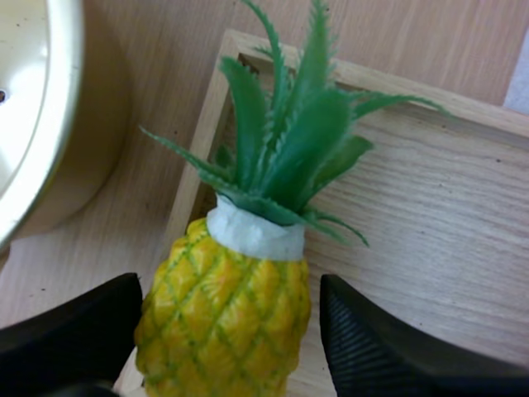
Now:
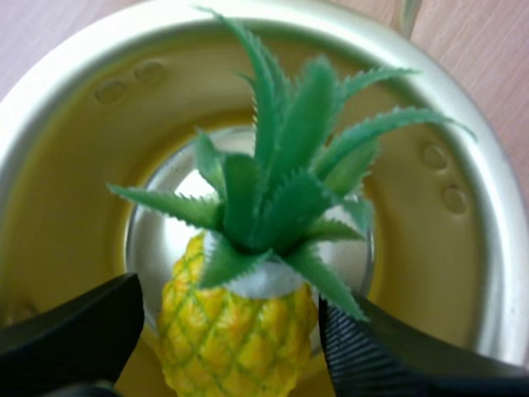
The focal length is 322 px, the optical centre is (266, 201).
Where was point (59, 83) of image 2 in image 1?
out of view
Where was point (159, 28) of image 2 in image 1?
out of view
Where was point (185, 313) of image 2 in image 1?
moved
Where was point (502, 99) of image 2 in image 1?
out of view
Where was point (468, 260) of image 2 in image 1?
out of view
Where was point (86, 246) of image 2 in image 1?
out of view
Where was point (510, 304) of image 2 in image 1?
out of view
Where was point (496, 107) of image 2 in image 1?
out of view
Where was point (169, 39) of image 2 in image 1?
out of view
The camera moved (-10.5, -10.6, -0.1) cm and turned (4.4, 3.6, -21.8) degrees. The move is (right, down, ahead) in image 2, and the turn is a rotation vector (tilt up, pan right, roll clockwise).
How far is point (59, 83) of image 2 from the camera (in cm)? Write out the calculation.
In image 1: out of view, so can't triangulate
Depth by eye ~ 9.0 cm
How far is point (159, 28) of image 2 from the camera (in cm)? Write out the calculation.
In image 1: out of view, so can't triangulate
Depth by eye ~ 9.2 cm
